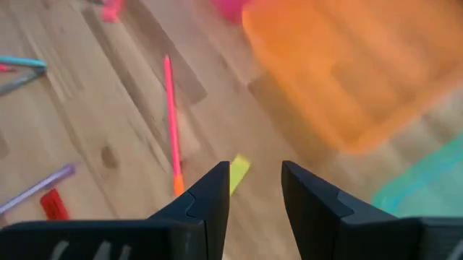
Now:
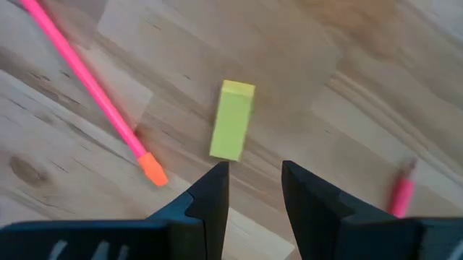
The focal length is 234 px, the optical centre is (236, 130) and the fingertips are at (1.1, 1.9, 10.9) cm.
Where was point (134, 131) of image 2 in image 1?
[180, 160]
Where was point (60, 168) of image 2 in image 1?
[127, 163]
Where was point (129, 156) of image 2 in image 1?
[169, 173]
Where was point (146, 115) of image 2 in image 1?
[191, 155]
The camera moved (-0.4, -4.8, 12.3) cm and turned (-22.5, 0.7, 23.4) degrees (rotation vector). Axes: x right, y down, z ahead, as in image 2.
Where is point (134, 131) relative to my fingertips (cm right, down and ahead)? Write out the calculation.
Match in image 1: (180, 160)
Lens distortion: small
Without the rotation = (180, 160) rotated by (22.5, -0.7, -23.4) degrees = (174, 90)
Shift in y = 90 - 131 = -41 px
Pixels from centre = 90 - 130 = -40 px
Depth = (focal length × move down - pixels from centre × move ahead) / shift = (234 × (-4.8) - (-40) × 12.3) / (-41) = (-1123.2 - (-492)) / (-41) = -631.2 / (-41) = 15.4 cm
Right of the camera = (x - centre x) × depth / focal length = (134 - 236) × 15.4 / 234 = -6.7 cm
Down from the camera = (y - centre y) × depth / focal length = (131 - 130) × 15.4 / 234 = 0.1 cm
From the fingertips = (right, down, depth) - fingertips = (-6.7, 0.1, 15.4) - (1.1, 1.9, 10.9) = (-7.8, -1.8, 4.5) cm
Between the fingers? no
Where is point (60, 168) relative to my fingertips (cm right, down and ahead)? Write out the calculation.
Match in image 1: (127, 163)
Lens distortion: small
Without the rotation = (127, 163) rotated by (22.5, -0.7, -23.4) degrees = (129, 114)
Shift in x = 129 - 60 = 69 px
Pixels from centre = 129 - 236 = -107 px
Depth = (focal length × move right - pixels from centre × move ahead) / shift = (234 × (-0.4) - (-107) × 12.3) / 69 = (-93.6 - (-1316.1)) / 69 = 1222.5 / 69 = 17.7 cm
Right of the camera ≈ -13.5 cm
Down from the camera ≈ 2.9 cm
From the fingertips = (right, down, depth) - fingertips = (-13.5, 2.9, 17.7) - (1.1, 1.9, 10.9) = (-14.6, 1.0, 6.8) cm
Between the fingers? no
